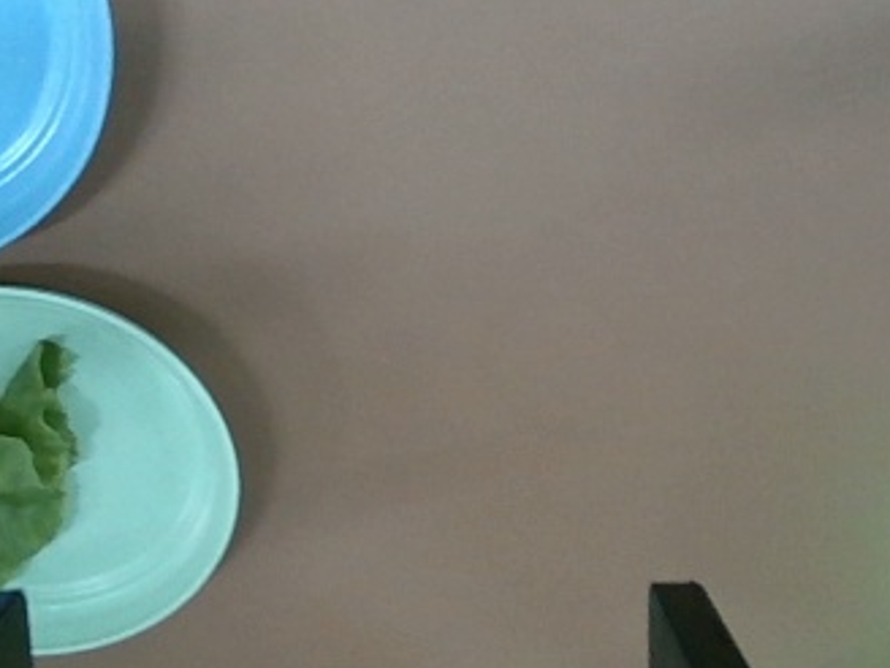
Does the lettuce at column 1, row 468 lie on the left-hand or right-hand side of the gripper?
left
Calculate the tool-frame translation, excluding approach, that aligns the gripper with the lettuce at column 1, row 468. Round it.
left 0.16 meters, down 0.08 meters
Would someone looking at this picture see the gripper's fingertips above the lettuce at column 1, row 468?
no
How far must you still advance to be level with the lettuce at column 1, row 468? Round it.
0.28 meters
